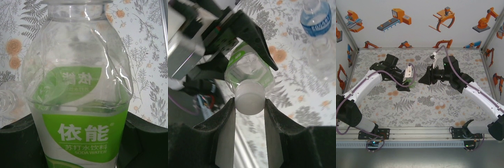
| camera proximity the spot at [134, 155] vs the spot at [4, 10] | The spot at [134, 155]. |
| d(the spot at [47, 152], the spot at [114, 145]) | 4 centimeters. |
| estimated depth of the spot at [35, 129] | 8 centimeters. |
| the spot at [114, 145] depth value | 8 centimeters. |
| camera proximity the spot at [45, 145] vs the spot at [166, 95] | The spot at [45, 145]. |
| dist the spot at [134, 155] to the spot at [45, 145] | 5 centimeters. |
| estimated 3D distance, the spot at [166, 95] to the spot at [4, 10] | 45 centimeters. |
